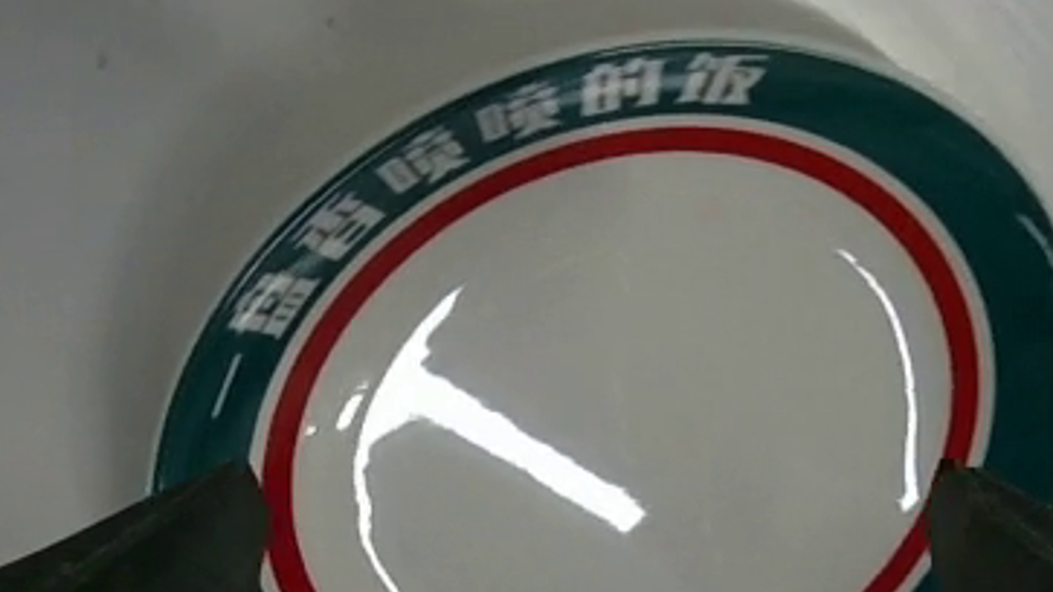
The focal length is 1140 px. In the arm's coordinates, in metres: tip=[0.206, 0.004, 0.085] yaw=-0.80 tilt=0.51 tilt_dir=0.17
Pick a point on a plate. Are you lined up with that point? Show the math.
Plate: at (601, 384)
Where the gripper would land: (480, 273)
Gap right in the picture ≈ 0.023 m
Gap up in the picture ≈ -0.028 m
Picture right, in the arm's axes = (cos(yaw), sin(yaw)) = (cos(-0.80), sin(-0.80)) = (0.697, -0.717)
Picture up, in the arm's axes = (-sin(yaw), cos(yaw)) = (0.717, 0.697)
Move = gap right × picture right + gap up × picture up = 0.023 × (0.697, -0.717) + (-0.028) × (0.717, 0.697) = (-0.004, -0.036) m
Goal = tip + move = (0.206, 0.004) + (-0.004, -0.036) = (0.202, -0.032) m
Distance to move = √((-0.004)² + (-0.036)²) = 0.036 m
Lined up (within 0.02 m)? 0.036 ≥ 0.02, so no
